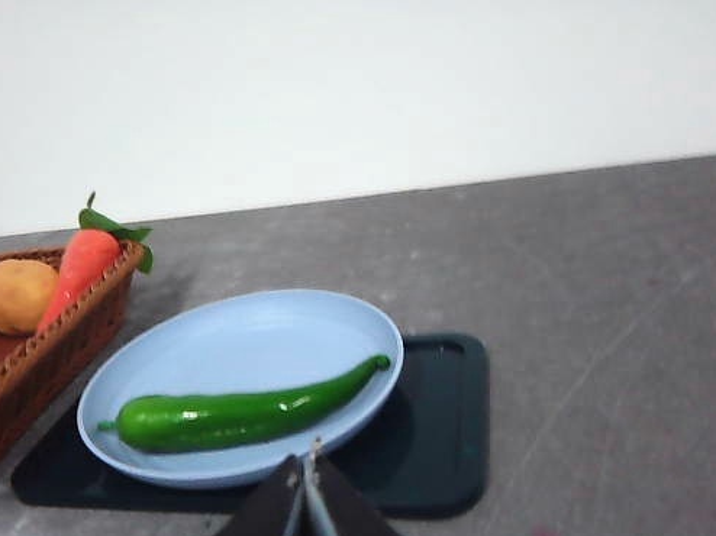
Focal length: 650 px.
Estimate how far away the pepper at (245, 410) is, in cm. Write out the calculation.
Physical size ≈ 13.8 cm
Edges: (118, 433), (360, 391)
Size in pixels = √((360 − 118)² + (433 − 391)²) = 246 px
Depth = focal length × physical size / size in pixels = 650 × 13.8 / 246 = 36.5 cm
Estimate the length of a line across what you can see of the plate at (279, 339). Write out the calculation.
Physical size ≈ 19.1 cm
Edges: (91, 450), (395, 325)
Size in pixels = √((395 − 91)² + (450 − 325)²) = 329 px
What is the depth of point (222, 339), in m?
0.471
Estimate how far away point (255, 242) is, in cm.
67.1
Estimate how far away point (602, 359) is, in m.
0.385
